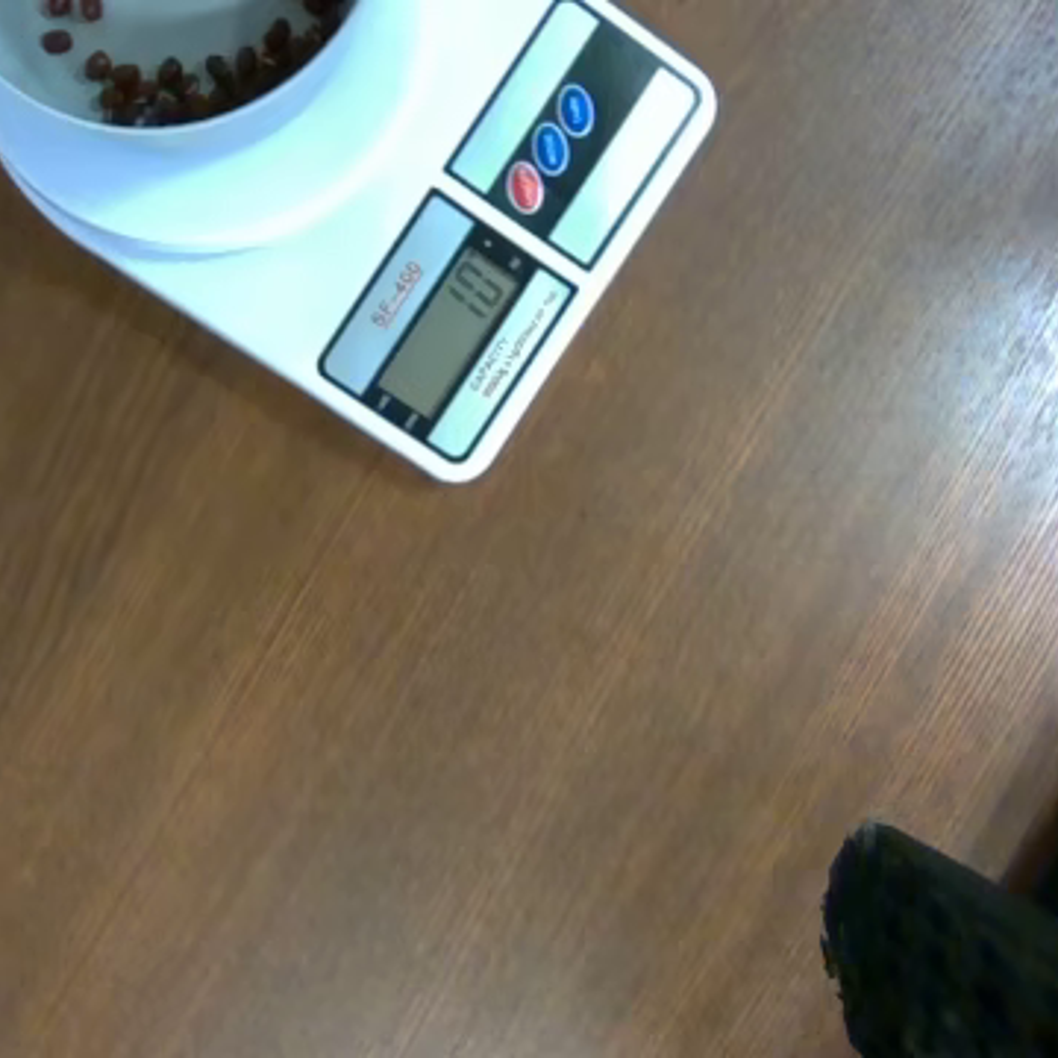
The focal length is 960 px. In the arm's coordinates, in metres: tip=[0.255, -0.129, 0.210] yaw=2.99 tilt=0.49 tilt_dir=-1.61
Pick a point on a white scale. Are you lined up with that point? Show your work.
White scale: at (392, 239)
Spot straight below the gripper: (434, 652)
Gap right in the image ~ -0.014 m
Gap up in the image ~ 0.129 m
Image right, in the arm's axes = (cos(yaw), sin(yaw)) = (cos(2.99), sin(2.99)) = (-0.989, 0.151)
Image up, in the arm's axes = (-sin(yaw), cos(yaw)) = (-0.151, -0.989)
Move = gap right * image right + gap up * image up = -0.014 * (-0.989, 0.151) + 0.129 * (-0.151, -0.989) = (-0.006, -0.130) m
Goal = tip + move = (0.255, -0.129) + (-0.006, -0.130) = (0.249, -0.259) m
Distance to move = sqrt((-0.006)**2 + (-0.130)**2) = 0.130 m
Lined up (within 0.02 m)? 0.130 >= 0.02, so no
